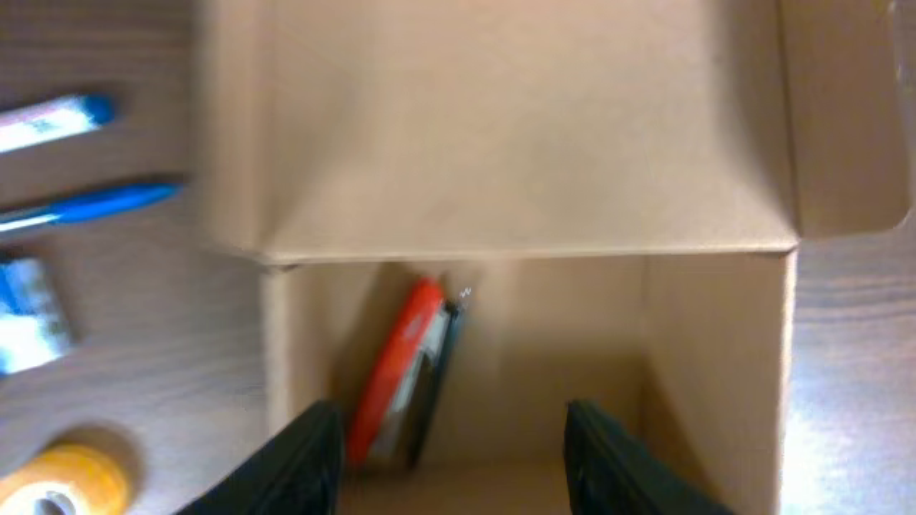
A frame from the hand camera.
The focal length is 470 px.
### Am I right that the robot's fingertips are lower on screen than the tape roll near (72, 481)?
no

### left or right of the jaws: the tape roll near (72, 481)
left

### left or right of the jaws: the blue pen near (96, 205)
left

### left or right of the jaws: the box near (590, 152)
right

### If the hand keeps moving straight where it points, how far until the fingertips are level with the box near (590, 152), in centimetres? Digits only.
9.5

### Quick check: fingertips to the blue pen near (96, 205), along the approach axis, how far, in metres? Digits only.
0.144

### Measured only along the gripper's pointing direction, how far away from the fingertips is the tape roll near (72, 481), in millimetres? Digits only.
88

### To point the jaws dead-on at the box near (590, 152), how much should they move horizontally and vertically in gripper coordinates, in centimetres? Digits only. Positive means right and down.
(4.8, -3.3)

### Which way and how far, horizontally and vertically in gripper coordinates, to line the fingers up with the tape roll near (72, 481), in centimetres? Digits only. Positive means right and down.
(-19.5, 13.2)

